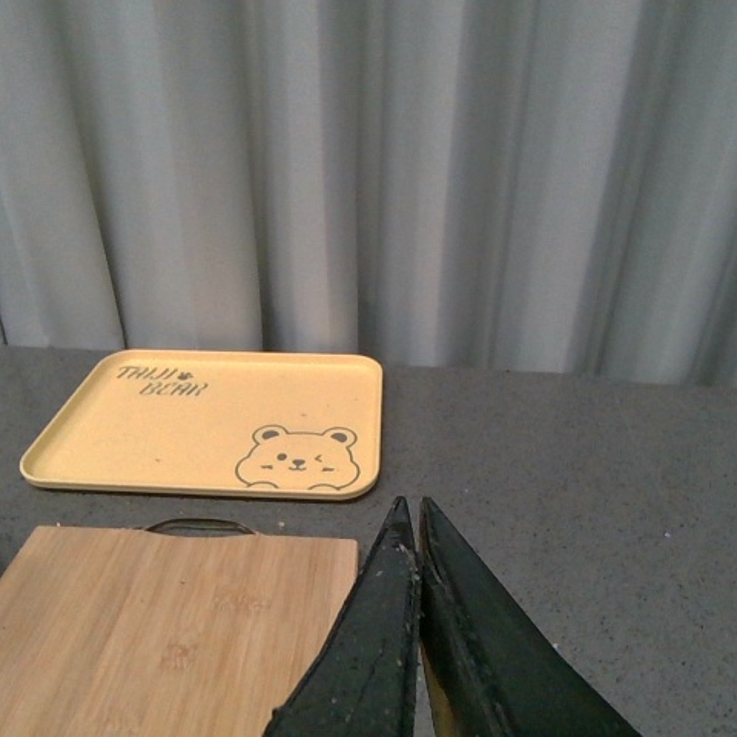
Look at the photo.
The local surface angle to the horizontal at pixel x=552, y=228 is 90°.
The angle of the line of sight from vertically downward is 61°.
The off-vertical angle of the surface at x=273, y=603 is 88°.
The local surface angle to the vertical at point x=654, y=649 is 90°.
